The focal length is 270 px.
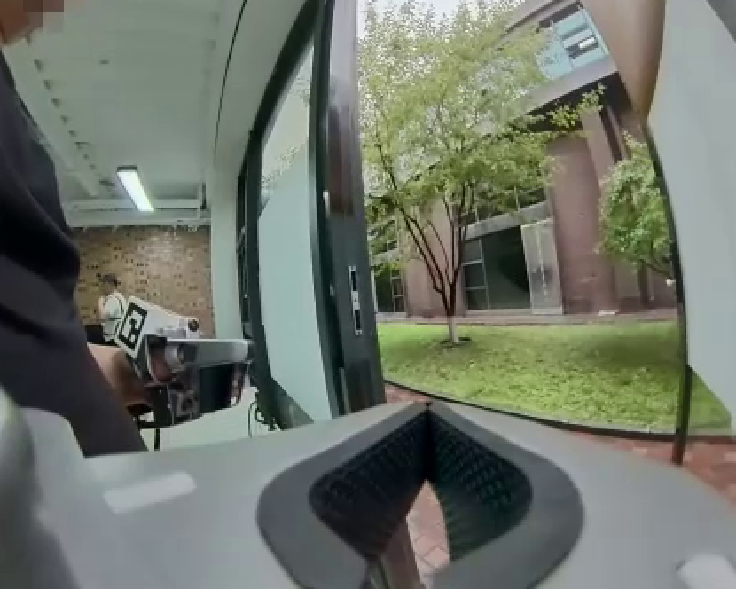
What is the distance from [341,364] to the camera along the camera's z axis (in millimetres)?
612

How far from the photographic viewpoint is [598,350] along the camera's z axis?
2.68 metres

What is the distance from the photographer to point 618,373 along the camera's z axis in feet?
6.30

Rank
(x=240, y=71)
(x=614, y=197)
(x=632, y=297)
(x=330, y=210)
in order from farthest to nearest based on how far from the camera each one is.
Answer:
(x=632, y=297)
(x=614, y=197)
(x=240, y=71)
(x=330, y=210)

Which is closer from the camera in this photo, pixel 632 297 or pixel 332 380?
pixel 332 380

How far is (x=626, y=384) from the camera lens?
168.1 centimetres

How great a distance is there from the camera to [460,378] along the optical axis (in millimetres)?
3082

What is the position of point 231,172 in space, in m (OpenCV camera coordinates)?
(-1.563, -1.306, 2.782)

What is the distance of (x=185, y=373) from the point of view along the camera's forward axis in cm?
31.5

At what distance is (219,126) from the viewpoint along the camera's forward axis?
204.5 cm

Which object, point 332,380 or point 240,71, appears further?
point 240,71

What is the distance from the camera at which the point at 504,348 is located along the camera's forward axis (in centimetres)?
386.9

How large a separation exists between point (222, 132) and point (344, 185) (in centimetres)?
228.1

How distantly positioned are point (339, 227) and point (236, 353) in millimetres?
387

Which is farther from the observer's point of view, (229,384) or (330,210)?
(330,210)

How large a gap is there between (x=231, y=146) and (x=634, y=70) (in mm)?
2953

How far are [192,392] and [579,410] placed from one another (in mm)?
2409

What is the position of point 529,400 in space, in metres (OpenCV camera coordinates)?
(1.429, 1.003, 2.088)

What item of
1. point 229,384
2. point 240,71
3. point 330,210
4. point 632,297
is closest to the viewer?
point 229,384

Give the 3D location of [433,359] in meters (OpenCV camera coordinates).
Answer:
(1.003, 1.032, 4.083)

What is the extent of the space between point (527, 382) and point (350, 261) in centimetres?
269.6

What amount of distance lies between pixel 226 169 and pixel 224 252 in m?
0.90

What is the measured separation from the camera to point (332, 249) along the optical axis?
0.61 m
